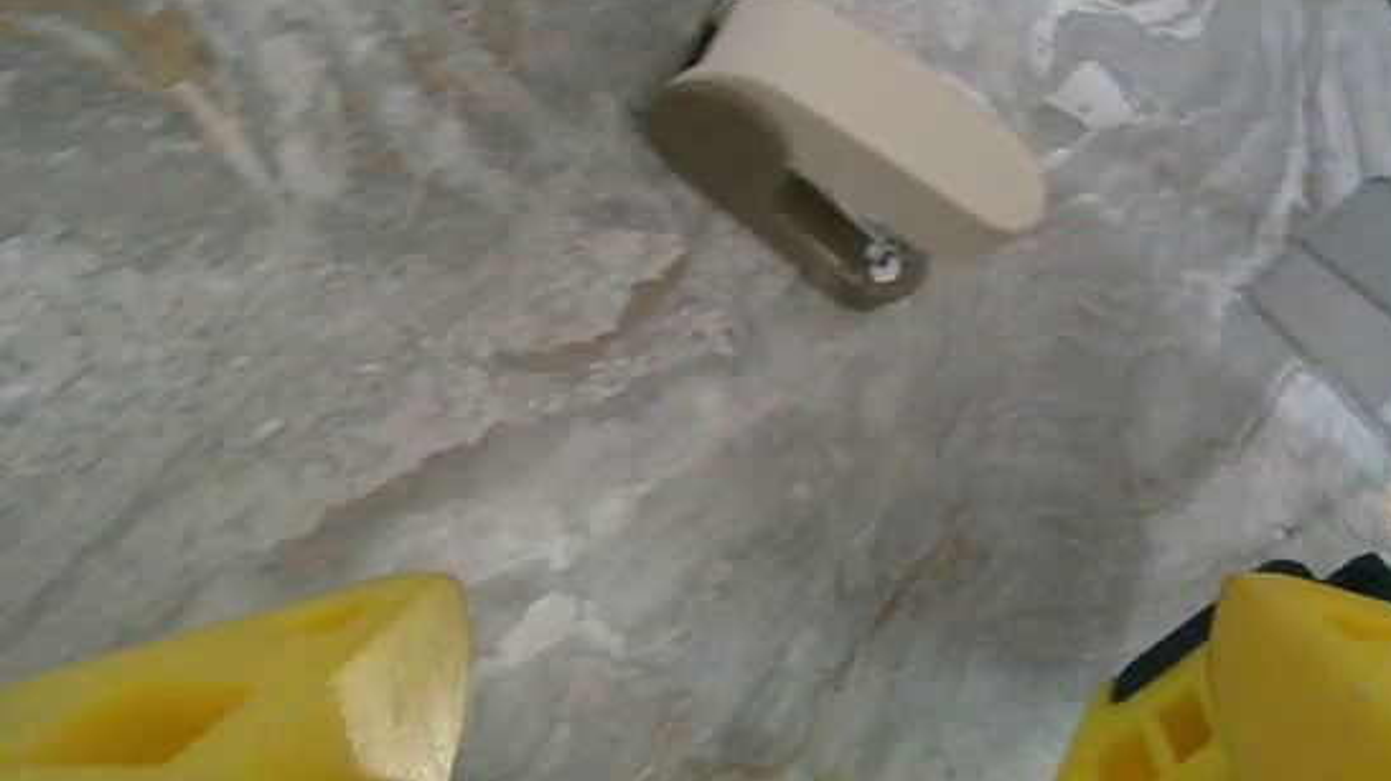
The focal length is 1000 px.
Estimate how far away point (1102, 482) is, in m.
0.23
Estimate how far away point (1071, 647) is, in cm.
21.0
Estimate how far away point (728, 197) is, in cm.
18.1
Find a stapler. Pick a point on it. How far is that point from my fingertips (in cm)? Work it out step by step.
Where the fingertips would meet: at (840, 631), depth ≈ 9.3 cm
Stapler: at (868, 166), depth ≈ 16.5 cm
Ahead = object depth - fingertip depth = 16.5 - 9.3 = 7.2 cm
Right of the fingertips ≈ 0.6 cm
Down from the fingertips ≈ -5.0 cm
Straight-line distance = √(ahead² + right² + down²) = √(7.2² + 0.6² + (-5.0)²) = 8.8 cm
